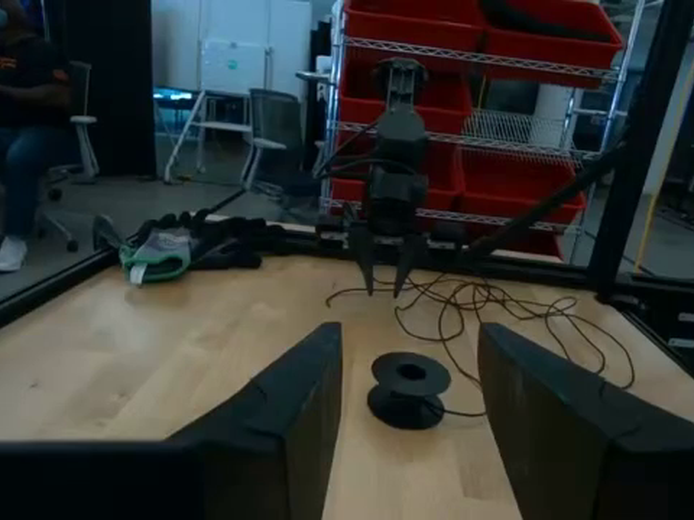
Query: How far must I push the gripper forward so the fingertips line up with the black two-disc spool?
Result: Around 0.247 m.
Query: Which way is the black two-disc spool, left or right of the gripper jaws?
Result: Right.
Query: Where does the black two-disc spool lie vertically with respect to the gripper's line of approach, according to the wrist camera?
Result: Down by 0.173 m.
